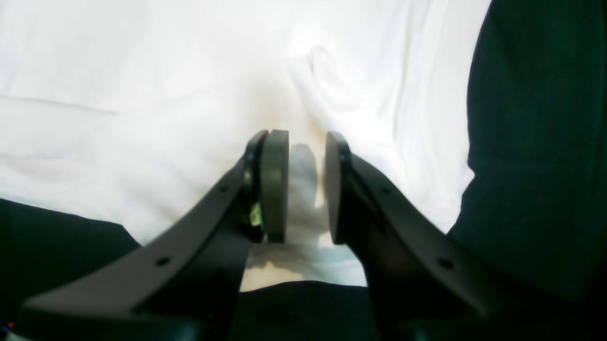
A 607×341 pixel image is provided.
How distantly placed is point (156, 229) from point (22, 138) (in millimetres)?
122

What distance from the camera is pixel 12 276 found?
8.80 inches

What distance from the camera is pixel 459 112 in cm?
16.6

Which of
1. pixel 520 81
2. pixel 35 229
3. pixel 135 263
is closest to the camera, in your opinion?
pixel 135 263

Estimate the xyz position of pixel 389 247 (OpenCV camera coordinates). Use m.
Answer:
(0.023, 0.021, 0.071)

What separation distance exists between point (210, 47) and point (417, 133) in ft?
0.48

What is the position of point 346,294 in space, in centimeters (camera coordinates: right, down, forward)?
(3.1, 9.1, 19.1)

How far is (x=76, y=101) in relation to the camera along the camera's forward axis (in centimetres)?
18.5

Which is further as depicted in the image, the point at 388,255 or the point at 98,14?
the point at 98,14

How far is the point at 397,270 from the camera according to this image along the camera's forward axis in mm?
68

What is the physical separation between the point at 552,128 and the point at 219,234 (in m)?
0.21

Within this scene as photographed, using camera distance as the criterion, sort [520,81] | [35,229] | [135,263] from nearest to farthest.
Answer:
[135,263], [520,81], [35,229]

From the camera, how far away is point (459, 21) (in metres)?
0.15

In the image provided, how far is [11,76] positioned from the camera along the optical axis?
0.18 m

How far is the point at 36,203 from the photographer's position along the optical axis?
0.20 meters

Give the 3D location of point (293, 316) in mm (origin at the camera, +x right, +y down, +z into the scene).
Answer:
(-9, 116, 206)

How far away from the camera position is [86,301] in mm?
46

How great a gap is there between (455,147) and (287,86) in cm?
11.8

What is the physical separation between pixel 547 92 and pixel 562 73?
0.043ft

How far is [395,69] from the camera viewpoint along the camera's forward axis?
164 millimetres

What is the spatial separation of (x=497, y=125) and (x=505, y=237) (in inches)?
3.12

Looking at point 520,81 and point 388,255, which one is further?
point 520,81
